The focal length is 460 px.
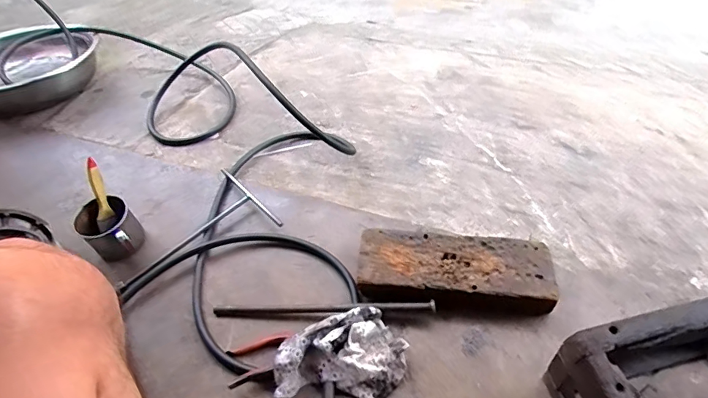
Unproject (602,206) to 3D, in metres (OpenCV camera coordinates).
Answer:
(0.462, 0.014, 0.850)

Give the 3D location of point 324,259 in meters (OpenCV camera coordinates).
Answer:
(-0.051, 0.103, 0.784)

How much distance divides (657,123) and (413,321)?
79.0 cm

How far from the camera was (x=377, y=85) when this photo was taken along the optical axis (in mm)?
1201

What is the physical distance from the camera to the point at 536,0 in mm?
1803

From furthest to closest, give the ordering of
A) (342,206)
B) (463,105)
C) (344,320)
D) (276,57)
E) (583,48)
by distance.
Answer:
(583,48), (276,57), (463,105), (342,206), (344,320)

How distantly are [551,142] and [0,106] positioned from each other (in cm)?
127.7

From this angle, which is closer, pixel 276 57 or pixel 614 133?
pixel 614 133

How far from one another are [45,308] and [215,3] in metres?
1.73

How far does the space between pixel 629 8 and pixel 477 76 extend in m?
0.94

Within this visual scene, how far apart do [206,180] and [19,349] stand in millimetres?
682

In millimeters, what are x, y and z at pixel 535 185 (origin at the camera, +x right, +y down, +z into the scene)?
(357, -27, 899)

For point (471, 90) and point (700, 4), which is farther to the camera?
point (700, 4)

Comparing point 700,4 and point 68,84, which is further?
point 700,4

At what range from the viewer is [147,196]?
35.66 inches

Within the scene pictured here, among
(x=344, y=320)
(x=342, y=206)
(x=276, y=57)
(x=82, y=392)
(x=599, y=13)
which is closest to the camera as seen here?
(x=82, y=392)

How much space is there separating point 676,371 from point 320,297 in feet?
1.69

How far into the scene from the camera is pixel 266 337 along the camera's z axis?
69.6 cm

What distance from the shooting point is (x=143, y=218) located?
2.868 feet

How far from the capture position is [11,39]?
1.18 m

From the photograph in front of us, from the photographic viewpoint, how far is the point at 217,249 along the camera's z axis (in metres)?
0.80

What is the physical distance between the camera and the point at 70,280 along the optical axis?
11.86 inches

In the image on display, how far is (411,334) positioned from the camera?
69.1 centimetres
